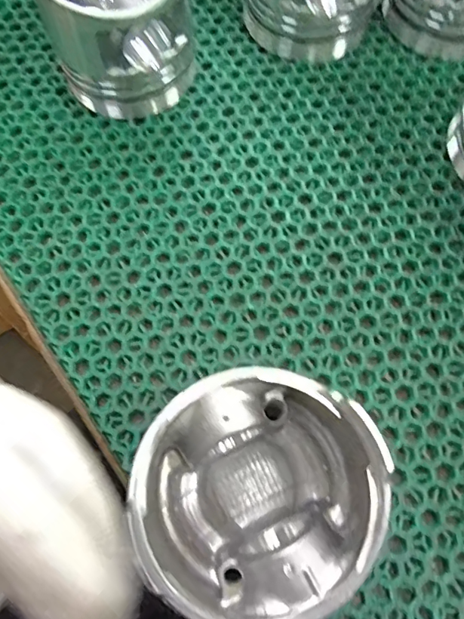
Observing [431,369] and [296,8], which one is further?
[296,8]

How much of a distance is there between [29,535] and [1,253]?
0.757 feet

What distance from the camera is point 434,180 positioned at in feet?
0.97

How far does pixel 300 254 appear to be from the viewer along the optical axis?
0.919 ft

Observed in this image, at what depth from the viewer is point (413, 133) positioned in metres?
0.31

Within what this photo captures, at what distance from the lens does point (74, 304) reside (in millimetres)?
270

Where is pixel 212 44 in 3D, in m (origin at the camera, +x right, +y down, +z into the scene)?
(-0.014, -0.189, 0.332)

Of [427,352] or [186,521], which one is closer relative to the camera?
[186,521]

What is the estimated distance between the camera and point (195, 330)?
0.27m

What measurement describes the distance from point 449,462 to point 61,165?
28.7 cm

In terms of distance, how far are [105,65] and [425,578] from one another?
0.32m

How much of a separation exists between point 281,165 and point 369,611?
0.25m

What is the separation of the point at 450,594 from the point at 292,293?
0.17 metres

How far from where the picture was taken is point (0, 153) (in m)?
0.30

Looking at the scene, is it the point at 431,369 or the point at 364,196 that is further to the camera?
the point at 364,196

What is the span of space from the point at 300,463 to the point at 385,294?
11.1 centimetres

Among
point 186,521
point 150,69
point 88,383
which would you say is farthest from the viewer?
point 150,69

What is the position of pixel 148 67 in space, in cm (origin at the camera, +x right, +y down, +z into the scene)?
(-5.1, -14.8, 28.2)

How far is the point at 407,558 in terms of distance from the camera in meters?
0.23

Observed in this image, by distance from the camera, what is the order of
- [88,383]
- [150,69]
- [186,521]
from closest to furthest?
[186,521], [88,383], [150,69]

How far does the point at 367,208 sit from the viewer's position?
0.950 feet

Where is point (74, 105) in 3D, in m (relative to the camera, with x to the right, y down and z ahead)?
(-0.109, -0.141, 0.316)

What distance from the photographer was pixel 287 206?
0.29 metres
